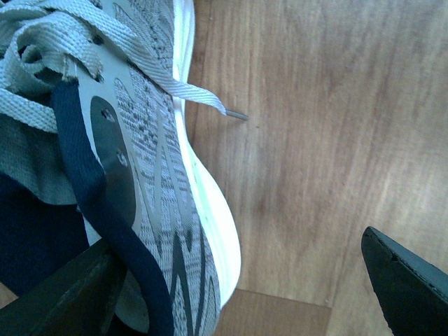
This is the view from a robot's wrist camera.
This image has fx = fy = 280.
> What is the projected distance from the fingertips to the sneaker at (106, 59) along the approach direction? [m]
0.017 m
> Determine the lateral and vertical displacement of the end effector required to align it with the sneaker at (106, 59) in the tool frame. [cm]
Left 4.5 cm and up 5.7 cm
